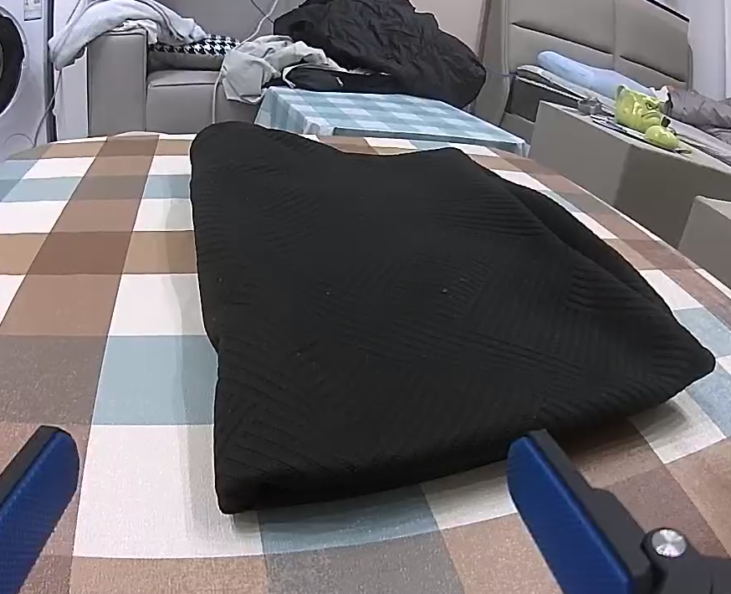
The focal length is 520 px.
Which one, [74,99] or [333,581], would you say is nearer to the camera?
[333,581]

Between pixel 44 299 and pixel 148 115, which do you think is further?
pixel 148 115

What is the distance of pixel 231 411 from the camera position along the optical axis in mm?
200

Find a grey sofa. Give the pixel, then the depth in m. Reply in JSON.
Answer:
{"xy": [171, 74], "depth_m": 1.673}

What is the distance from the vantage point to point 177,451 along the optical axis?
7.98 inches

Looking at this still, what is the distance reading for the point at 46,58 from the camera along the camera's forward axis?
1563 mm

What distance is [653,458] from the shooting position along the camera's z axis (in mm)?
245

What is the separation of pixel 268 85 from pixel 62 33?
0.775 m

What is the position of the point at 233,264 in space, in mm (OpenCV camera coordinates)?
(-77, -19, 293)

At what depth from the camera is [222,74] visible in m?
1.637

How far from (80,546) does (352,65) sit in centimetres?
188.3

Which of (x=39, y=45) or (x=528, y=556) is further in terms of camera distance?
(x=39, y=45)

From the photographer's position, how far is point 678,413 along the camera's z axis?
0.280 m

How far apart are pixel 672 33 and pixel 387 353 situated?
4114 mm

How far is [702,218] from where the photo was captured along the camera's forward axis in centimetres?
57.0

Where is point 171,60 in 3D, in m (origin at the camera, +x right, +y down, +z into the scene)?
(-0.704, -0.892, 1.681)

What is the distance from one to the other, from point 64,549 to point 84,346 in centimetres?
12.7

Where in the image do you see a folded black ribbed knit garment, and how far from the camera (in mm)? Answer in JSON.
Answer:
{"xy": [413, 326], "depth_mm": 276}

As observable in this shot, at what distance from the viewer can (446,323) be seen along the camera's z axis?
28.4 centimetres
